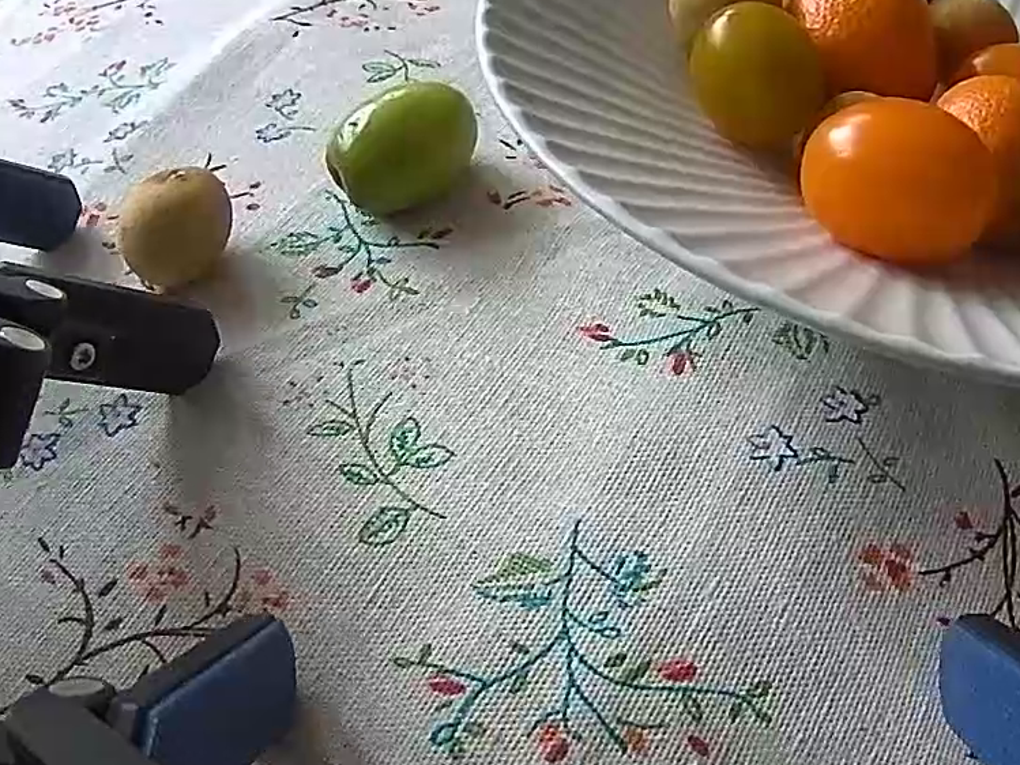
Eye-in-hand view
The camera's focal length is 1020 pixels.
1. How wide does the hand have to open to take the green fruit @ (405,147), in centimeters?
Just about 3.4 cm.
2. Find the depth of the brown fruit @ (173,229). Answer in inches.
Around 7.6 in.
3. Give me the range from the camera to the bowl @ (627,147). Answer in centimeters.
Close to 18.6 cm.
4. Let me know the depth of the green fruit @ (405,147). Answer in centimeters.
About 20.9 cm from the camera.
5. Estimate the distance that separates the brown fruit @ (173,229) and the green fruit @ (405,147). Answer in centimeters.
That's roughly 5.2 cm.
